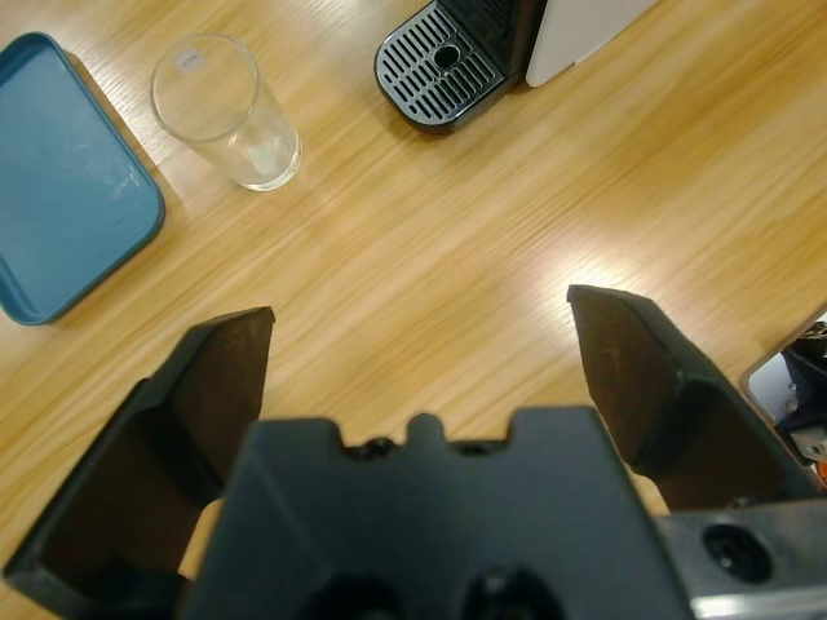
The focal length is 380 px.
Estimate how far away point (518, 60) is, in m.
0.268
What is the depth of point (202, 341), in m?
0.088
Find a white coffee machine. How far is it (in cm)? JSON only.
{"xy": [460, 52], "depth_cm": 28.4}
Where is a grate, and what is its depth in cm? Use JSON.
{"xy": [434, 74], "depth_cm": 28.4}
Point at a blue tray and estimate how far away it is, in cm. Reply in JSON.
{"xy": [82, 206], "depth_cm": 32.2}
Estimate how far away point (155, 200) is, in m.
0.316
